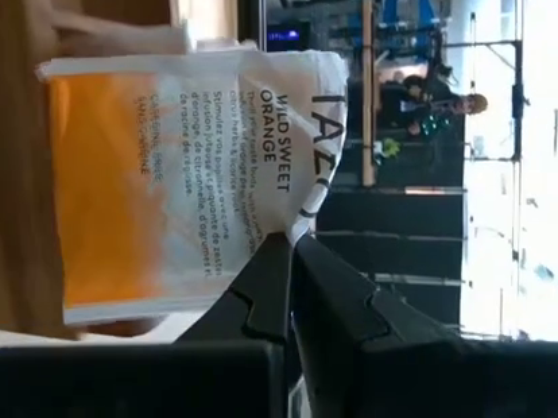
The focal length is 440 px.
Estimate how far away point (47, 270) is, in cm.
12.0
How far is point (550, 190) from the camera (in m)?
3.251
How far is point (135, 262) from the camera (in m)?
0.110
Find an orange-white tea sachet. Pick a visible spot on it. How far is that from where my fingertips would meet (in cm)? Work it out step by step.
Where the fingertips would meet: at (295, 251), depth: about 10.9 cm
Orange-white tea sachet: at (166, 189), depth: about 11.0 cm
Forward = object depth - fingertip depth = 11.0 - 10.9 = 0.1 cm
Right of the fingertips: about -3.2 cm
Down from the fingertips: about -1.5 cm
Distance = sqrt(forward^2 + right^2 + down^2) = sqrt(0.1^2 + (-3.2)^2 + (-1.5)^2) = 3.5 cm
